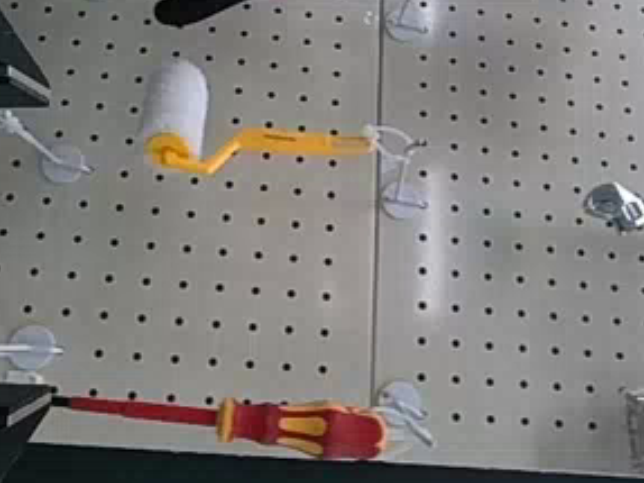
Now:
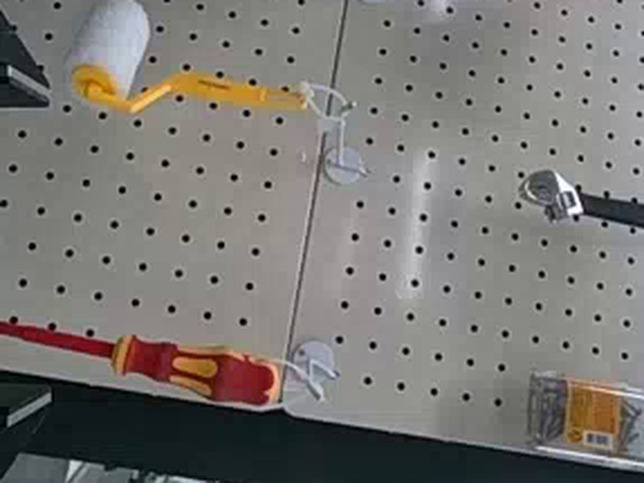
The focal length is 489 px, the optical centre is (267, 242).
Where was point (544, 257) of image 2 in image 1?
[613, 270]
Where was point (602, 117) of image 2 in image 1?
out of view
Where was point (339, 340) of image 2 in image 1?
[422, 378]
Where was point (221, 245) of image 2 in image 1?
[291, 294]
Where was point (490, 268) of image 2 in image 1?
[561, 287]
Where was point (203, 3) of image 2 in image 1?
[243, 58]
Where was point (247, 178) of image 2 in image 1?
[309, 223]
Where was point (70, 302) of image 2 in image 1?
[147, 368]
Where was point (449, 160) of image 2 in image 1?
[504, 184]
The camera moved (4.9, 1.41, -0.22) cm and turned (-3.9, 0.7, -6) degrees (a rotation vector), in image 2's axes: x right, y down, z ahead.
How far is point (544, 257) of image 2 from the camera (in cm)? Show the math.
In image 1: (613, 270)
Lens distortion: small
Without the rotation = (613, 270) rotated by (3.9, -0.7, 6) degrees = (600, 272)
Shift in x = 600 − 544 = 56 px
Pixels from centre = 600 − 267 = 333 px
Depth = (focal length × move right − pixels from centre × move ahead) / shift = (489 × 4.9 − 333 × (-0.22)) / 56 = (2396.1 − (-73.26)) / 56 = 2469.36 / 56 = 44.1 cm
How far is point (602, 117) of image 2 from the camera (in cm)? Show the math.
In image 1: out of view, so can't triangulate
Depth by eye ≈ 46.2 cm
